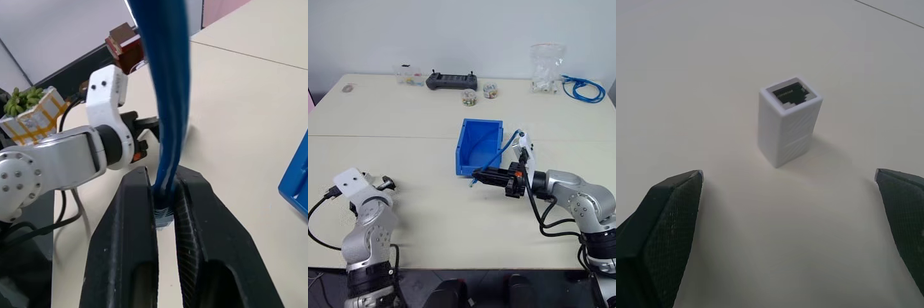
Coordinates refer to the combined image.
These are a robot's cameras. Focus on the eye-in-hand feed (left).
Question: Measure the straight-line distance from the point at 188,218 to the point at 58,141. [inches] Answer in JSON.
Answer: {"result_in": 9}

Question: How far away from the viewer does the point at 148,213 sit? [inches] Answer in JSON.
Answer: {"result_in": 3}

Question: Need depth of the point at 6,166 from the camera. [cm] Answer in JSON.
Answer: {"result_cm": 24}

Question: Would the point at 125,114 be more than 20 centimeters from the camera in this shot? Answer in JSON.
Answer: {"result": true}

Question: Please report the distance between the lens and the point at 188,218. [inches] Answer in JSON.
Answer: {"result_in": 3}

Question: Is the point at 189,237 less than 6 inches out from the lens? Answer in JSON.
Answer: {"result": true}

